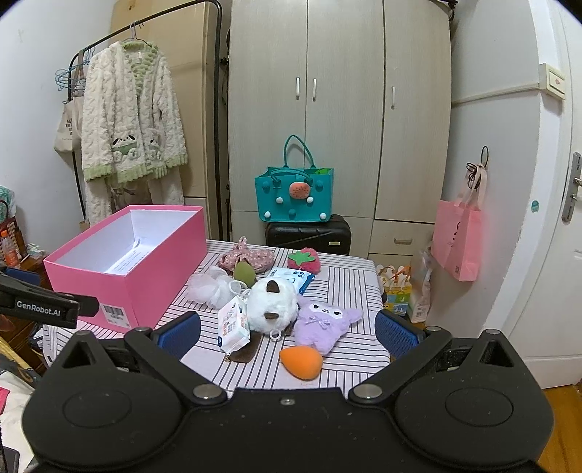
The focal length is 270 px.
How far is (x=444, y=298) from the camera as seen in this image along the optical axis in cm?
107.5

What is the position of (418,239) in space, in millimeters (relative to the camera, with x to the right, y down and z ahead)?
(679, -71, 1287)

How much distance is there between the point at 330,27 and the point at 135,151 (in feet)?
3.27

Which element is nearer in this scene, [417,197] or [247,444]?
[247,444]

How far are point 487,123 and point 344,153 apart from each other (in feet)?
2.12

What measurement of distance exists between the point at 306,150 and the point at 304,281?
0.81 m

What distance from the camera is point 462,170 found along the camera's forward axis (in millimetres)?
966

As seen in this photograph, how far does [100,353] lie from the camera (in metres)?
0.07

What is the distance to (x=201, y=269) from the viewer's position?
53.2 cm

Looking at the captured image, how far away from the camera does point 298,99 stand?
1044 mm

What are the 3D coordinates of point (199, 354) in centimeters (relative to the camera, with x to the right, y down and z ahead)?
(-11.8, 13.6, 33.3)

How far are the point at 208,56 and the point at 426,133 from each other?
113.4 cm

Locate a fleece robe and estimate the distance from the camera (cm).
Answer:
[127, 113], 85.8 cm

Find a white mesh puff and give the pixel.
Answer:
(209, 287)

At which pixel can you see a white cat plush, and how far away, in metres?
[271, 306], 0.347 metres

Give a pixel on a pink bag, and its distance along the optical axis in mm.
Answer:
[458, 240], 862 mm

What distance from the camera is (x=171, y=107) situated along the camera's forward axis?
1.06 meters

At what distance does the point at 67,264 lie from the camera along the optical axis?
14.66 inches

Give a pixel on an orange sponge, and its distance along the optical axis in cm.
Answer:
[302,360], 29.7 cm

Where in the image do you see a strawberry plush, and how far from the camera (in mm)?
(304, 260), 519 mm

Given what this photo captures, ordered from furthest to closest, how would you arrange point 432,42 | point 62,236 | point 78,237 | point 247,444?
point 62,236
point 432,42
point 78,237
point 247,444

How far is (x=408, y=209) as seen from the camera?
1219mm

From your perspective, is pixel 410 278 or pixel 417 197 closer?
pixel 417 197
